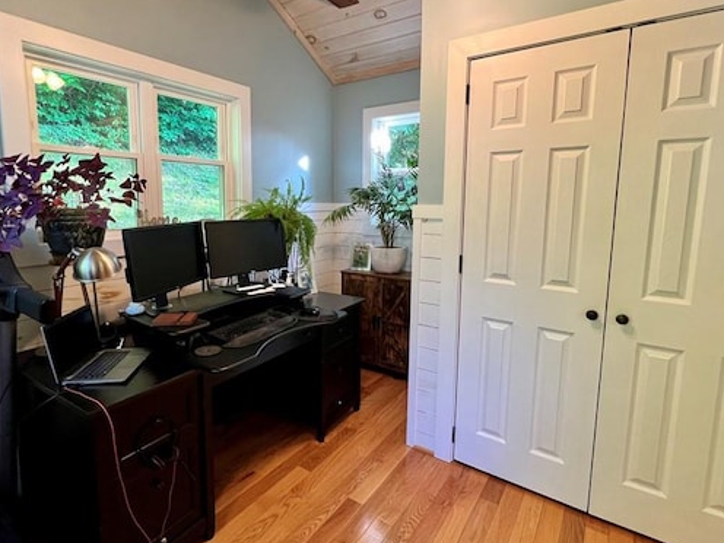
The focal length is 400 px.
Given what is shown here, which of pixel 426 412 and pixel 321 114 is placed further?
pixel 321 114

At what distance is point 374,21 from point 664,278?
239 centimetres

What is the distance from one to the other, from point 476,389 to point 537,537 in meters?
0.62

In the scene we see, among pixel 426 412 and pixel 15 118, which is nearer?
pixel 15 118

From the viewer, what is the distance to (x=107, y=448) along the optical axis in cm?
124

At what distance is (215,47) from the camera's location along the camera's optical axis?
2.36 metres

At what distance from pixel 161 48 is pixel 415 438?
2596mm

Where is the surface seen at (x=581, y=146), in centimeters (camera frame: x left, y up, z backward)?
(-89, 52, -167)

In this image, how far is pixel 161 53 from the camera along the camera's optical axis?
6.81 ft

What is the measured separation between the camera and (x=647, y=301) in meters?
1.67

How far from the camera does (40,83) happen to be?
67.8 inches

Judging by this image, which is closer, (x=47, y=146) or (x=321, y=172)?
(x=47, y=146)

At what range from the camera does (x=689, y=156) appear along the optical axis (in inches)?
59.6

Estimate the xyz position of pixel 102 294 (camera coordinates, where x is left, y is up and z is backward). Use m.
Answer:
(1.33, -0.11, -1.98)

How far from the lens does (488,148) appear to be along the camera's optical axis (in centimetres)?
186

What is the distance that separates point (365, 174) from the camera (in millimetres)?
3415

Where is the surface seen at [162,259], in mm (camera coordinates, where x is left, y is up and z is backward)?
(948, 63, -1836)

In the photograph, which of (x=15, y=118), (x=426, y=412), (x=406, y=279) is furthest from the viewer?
(x=406, y=279)

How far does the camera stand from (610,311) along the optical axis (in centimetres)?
173

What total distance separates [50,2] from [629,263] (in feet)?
8.85

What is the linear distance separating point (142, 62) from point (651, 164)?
2.40 meters

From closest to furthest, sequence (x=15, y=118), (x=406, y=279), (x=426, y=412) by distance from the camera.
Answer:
(x=15, y=118), (x=426, y=412), (x=406, y=279)

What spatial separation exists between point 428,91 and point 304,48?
1.56m
